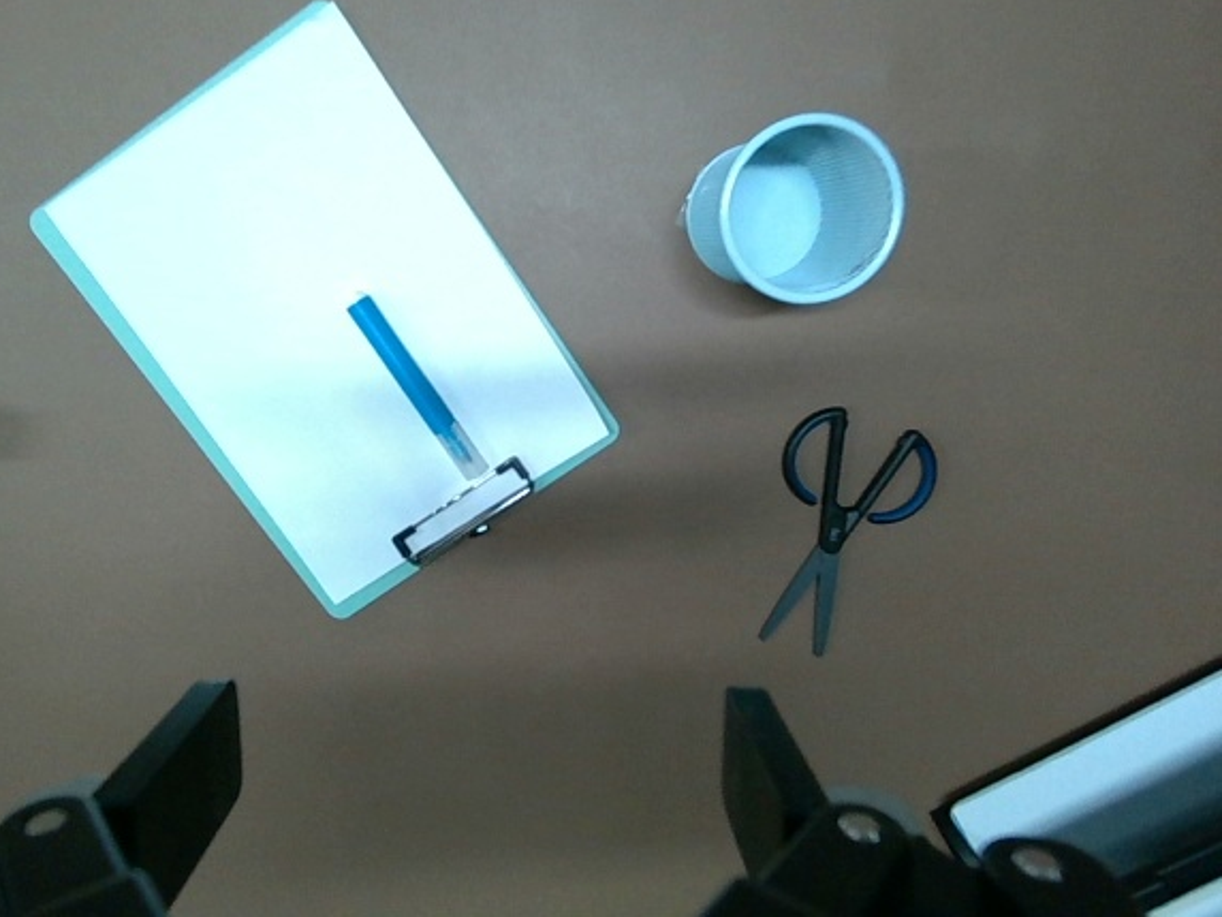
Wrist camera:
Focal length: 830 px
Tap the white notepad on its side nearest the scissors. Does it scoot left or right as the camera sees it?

Left

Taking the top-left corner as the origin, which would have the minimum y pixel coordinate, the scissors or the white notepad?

The white notepad

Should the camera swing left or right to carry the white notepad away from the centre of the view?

Right

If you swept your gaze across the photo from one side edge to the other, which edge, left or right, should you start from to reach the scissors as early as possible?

Right

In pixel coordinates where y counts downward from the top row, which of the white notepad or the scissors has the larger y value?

The scissors

